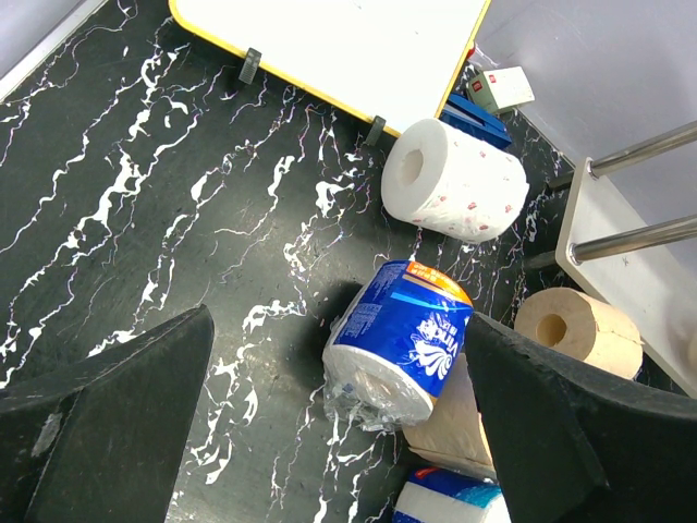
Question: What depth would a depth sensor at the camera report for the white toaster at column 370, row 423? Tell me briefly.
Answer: I can't spot any white toaster.

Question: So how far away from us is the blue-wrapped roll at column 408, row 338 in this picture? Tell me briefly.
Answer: Roughly 0.338 meters.

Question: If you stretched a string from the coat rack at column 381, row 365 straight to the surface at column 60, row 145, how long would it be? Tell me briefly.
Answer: I can't tell, because I don't see any coat rack.

